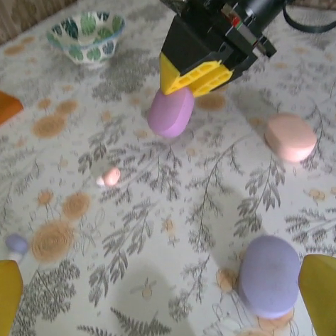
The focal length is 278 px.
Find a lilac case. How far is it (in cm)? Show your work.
Pixel: (269, 275)
Edge pixels: (266, 317), (272, 235)
Size in the image = √((272 − 266)² + (317 − 235)²) = 82 px
True size ≈ 6.0 cm
Distance = focal length × true size ÷ size in the image = 278 × 6.0 ÷ 82 = 20.3 cm
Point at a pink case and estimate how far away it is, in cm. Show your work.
Pixel: (291, 137)
Edge pixels: (270, 117), (308, 155)
Size in the image = √((308 − 270)² + (155 − 117)²) = 54 px
True size ≈ 5.8 cm
Distance = focal length × true size ÷ size in the image = 278 × 5.8 ÷ 54 = 29.9 cm
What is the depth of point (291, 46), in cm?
44.7
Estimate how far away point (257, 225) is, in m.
0.25
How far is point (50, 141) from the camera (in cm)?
35.2
